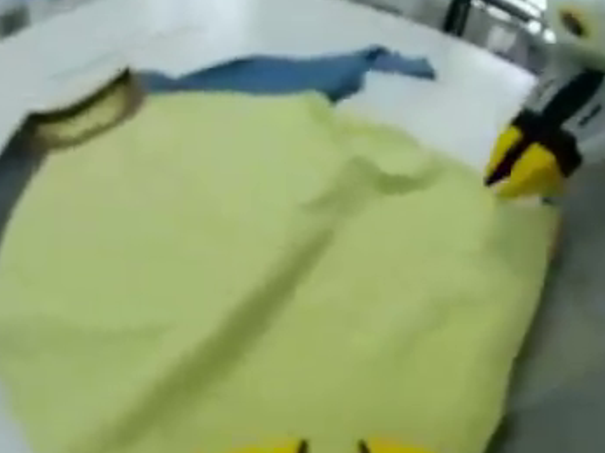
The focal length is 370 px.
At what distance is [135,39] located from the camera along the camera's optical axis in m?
0.513

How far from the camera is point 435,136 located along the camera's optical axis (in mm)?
352

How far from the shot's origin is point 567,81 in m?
0.199

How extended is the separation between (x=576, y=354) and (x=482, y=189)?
157 millimetres

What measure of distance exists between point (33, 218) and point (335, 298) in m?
0.219

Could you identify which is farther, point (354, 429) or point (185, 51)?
point (185, 51)

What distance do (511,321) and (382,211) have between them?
114 millimetres

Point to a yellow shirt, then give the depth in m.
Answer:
(264, 260), 0.207 m

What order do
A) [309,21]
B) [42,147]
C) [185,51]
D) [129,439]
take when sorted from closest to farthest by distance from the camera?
[129,439], [42,147], [185,51], [309,21]

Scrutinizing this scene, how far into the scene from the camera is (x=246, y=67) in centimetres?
40.3

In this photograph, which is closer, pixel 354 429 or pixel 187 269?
pixel 354 429

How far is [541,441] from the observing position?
14.5cm

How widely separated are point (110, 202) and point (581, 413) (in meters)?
0.335

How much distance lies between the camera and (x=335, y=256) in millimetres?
219

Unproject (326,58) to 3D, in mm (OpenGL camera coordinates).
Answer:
(29, 225, -458)

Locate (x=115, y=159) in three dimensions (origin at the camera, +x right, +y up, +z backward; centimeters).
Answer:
(-14.8, 5.8, -26.7)

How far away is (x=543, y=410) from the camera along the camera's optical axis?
0.524 feet

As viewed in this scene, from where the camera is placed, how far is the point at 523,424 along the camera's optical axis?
0.154 meters
